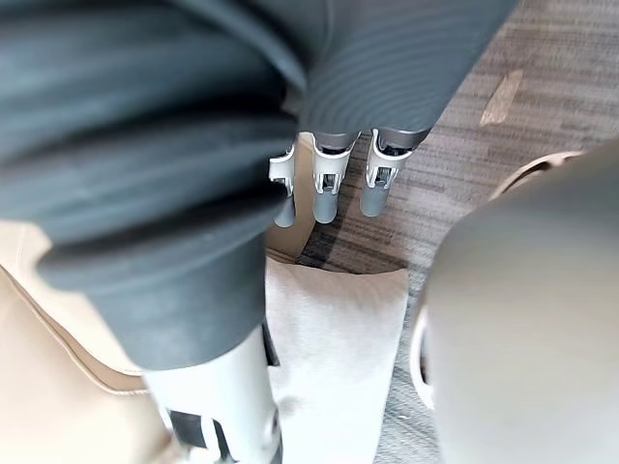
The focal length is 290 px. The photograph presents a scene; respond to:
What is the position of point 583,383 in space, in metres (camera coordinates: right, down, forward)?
(0.085, 0.042, 0.087)

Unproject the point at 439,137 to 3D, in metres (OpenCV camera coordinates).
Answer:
(0.261, -0.202, 0.555)

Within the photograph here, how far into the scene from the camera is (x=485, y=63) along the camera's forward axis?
0.543 meters

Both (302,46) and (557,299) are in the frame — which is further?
(557,299)

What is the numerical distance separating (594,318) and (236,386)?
0.355 feet

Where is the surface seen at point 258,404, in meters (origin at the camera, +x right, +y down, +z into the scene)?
(-0.012, 0.045, 0.083)

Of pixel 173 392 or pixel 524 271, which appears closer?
pixel 173 392

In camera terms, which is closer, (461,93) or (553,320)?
(553,320)

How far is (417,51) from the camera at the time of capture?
6.5 cm

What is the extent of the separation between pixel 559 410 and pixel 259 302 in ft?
0.326

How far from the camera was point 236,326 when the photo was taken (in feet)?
0.237

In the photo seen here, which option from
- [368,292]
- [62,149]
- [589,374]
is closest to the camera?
[62,149]

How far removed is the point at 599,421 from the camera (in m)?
0.082

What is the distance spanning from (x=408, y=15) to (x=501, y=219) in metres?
0.095

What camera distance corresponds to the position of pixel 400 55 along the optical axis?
65 millimetres

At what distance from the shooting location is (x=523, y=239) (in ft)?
0.359

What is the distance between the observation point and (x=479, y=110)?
1.737ft

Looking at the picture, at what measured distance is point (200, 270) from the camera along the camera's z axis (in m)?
0.061

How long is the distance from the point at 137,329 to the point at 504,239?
0.128 m

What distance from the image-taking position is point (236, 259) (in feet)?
0.218

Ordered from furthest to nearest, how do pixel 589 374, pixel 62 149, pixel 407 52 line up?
pixel 589 374
pixel 407 52
pixel 62 149

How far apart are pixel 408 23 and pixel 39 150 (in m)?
0.070
